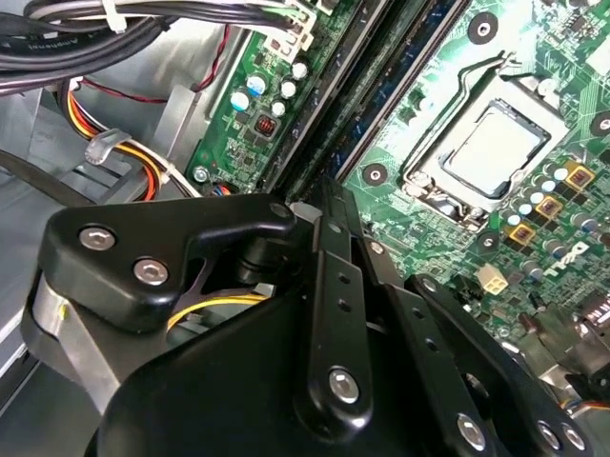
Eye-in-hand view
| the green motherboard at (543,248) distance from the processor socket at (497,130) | 8.0 centimetres. |
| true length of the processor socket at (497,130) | 7.2 centimetres. |
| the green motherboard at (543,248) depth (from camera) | 20.5 centimetres. |
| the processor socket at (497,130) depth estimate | 16.8 centimetres. |
